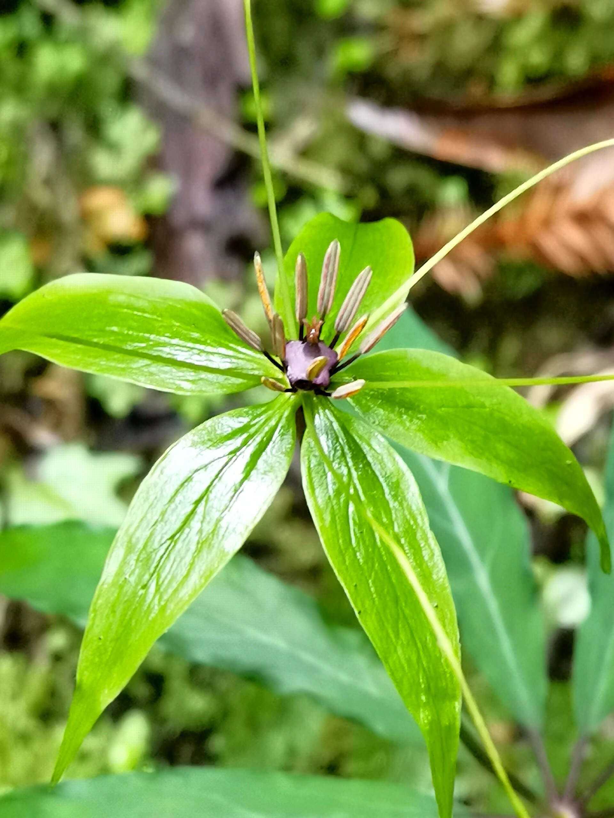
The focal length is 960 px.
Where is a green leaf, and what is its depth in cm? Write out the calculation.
Pixel: (175, 546)
Edges: (54, 775), (280, 396)
Size in the image = √((280 − 54)² + (775 − 396)²) = 441 px
True size ≈ 4.7 cm
Distance from the camera = focal length × true size ÷ size in the image = 960 × 4.7 ÷ 441 = 10.2 cm
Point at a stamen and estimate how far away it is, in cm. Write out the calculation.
Pixel: (300, 290)
Edges: (300, 253), (301, 340)
Size in the image = √((301 − 300)² + (340 − 253)²) = 87 px
True size ≈ 1.0 cm
Distance from the camera = focal length × true size ÷ size in the image = 960 × 1.0 ÷ 87 = 11.0 cm
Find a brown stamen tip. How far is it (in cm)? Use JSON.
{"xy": [328, 279], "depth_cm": 11.2}
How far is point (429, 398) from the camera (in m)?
0.111
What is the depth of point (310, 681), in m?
0.154
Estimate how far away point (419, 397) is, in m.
0.111
